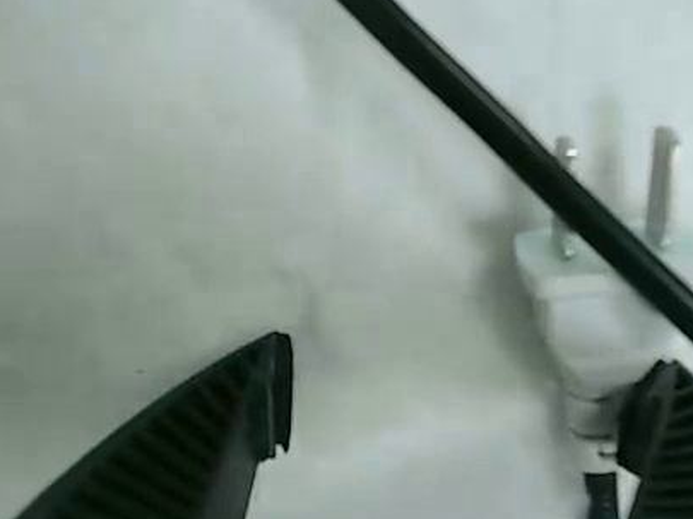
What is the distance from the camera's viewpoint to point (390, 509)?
133mm

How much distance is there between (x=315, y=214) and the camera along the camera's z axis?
0.114 m

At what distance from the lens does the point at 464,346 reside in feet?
0.397

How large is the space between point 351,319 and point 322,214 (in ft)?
0.058

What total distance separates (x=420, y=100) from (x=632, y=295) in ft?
0.126

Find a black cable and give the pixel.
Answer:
(377, 17)

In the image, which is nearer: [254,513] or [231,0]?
[231,0]

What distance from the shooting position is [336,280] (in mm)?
118

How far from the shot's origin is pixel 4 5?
0.346 feet

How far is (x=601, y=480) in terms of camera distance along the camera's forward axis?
0.412ft

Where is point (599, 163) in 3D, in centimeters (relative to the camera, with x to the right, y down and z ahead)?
(3.5, -1.3, 11.0)

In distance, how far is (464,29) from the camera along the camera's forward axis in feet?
0.340

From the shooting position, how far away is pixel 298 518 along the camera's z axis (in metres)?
0.135

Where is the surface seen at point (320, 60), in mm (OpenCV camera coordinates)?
(-4, -27, 106)

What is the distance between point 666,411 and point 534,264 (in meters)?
0.026
